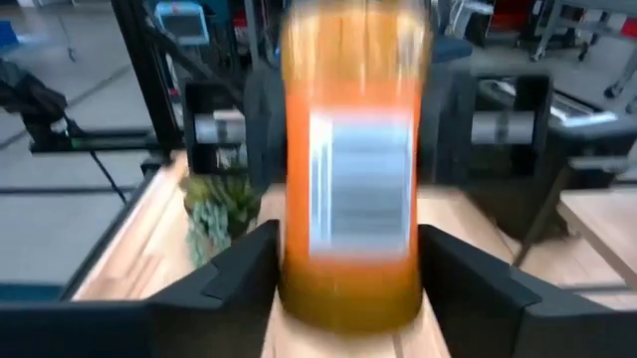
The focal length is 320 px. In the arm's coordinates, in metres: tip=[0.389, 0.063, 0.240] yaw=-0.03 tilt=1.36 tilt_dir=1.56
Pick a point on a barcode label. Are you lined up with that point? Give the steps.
Barcode label: at (361, 142)
Spot straight below the gripper: (351, 235)
Error right in the picture ~ 0.002 m
Error up in the picture ~ -0.005 m (as if seen from straight overhead; perspective puts the point's pixel above the landing spot)
Picture right, in the arm's axes = (cos(yaw), sin(yaw)) = (cos(-0.03), sin(-0.03)) = (1.000, -0.030)
Picture up, in the arm's axes = (-sin(yaw), cos(yaw)) = (0.030, 1.000)
Move = error right * picture right + error up * picture up = 0.002 * (1.000, -0.030) + (-0.005) * (0.030, 1.000) = (0.002, -0.005) m
Goal = tip + move = (0.389, 0.063) + (0.002, -0.005) = (0.391, 0.058) m
Distance to move = sqrt(0.002**2 + (-0.005)**2) = 0.005 m
Lined up (within 0.02 m)? 0.005 < 0.02, so yes
